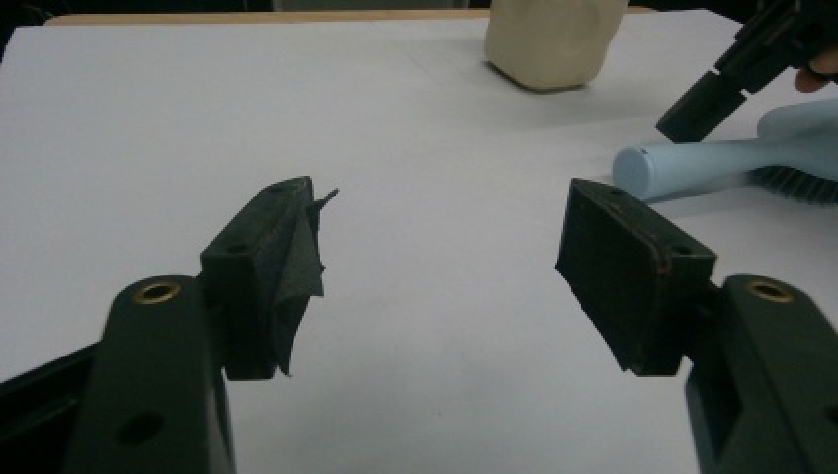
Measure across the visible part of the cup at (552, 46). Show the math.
Actual size ≈ 9.5 cm
Endpoints: (485, 46), (607, 46)
Size in pixels = 607 − 485 = 122 px
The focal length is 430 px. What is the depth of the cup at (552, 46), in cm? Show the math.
Depth = focal length × actual size / size in pixels = 430 × 9.5 / 122 = 33.5 cm
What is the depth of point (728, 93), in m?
0.232
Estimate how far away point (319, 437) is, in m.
0.132
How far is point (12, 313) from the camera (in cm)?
15.1
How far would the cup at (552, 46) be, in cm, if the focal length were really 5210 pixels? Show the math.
Depth = focal length × actual size / size in pixels = 5210 × 9.5 / 122 = 405.7 cm
